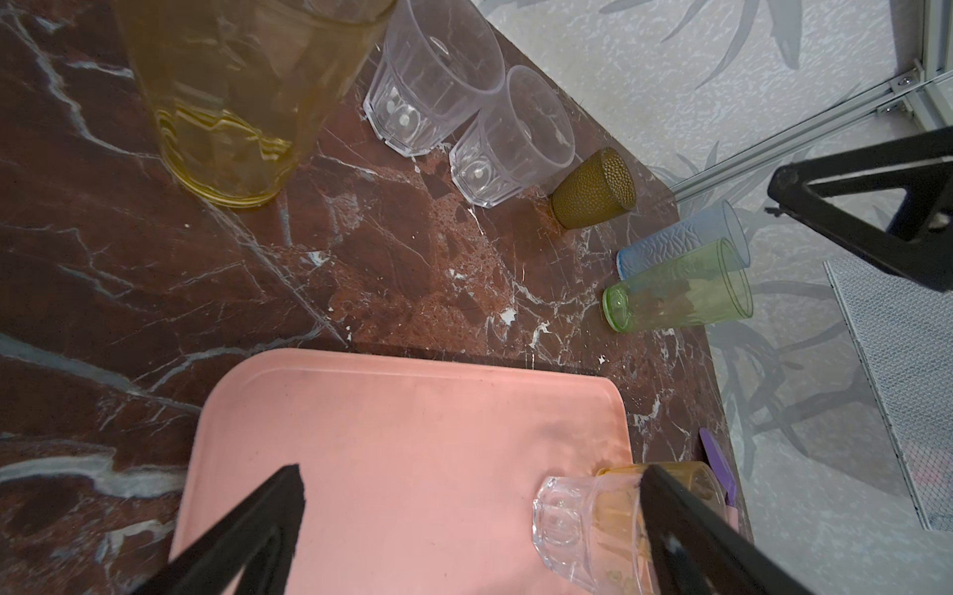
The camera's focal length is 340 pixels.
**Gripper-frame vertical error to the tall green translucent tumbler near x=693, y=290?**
3 inches down

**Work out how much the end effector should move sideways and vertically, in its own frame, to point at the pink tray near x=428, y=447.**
1 inch left and 4 inches down

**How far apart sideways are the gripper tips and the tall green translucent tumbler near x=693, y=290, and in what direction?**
9 inches right

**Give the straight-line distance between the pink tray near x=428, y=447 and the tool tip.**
approx. 6 inches

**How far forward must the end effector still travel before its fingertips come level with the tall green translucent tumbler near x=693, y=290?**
approx. 10 inches

